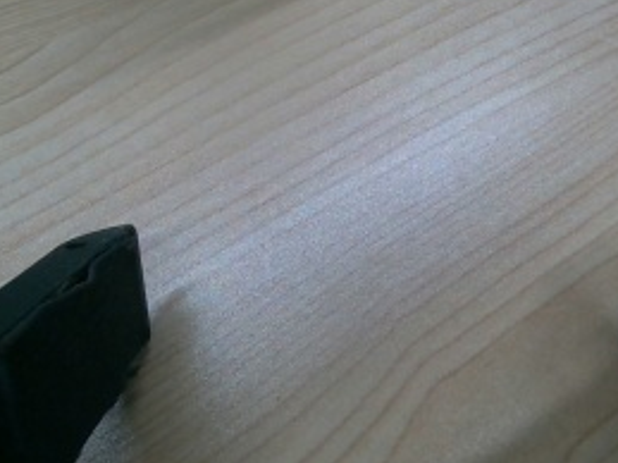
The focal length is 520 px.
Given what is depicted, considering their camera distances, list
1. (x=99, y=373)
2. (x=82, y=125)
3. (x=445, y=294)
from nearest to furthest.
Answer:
1. (x=99, y=373)
2. (x=445, y=294)
3. (x=82, y=125)

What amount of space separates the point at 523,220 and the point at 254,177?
0.192 feet

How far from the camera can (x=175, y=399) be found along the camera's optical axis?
9.5 centimetres

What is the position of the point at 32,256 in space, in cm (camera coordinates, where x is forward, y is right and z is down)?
(10.9, -5.7, 0.5)

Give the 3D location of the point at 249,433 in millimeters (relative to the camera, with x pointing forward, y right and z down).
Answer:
(92, -10, 35)

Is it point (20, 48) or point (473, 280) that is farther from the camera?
point (20, 48)

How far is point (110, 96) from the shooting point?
12.6 centimetres

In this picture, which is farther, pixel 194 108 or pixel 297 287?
pixel 194 108

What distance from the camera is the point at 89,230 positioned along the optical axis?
111 millimetres

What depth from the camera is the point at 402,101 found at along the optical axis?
0.122 m

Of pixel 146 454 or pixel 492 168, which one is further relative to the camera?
pixel 492 168

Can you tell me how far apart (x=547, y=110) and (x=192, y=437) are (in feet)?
0.341

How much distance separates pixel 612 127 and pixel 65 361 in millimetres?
120

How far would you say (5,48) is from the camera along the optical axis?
0.439ft

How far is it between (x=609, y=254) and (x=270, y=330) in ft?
0.231

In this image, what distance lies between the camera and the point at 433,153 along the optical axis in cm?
11.5

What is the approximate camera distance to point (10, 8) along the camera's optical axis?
140 mm

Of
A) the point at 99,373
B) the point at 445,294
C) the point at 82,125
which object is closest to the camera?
the point at 99,373

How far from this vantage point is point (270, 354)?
0.321ft

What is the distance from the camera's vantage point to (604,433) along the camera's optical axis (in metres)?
0.089

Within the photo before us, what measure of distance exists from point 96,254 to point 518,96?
0.099m

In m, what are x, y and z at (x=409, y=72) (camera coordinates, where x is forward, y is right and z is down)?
(0.126, 0.025, -0.039)

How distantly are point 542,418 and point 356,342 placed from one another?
0.117 feet
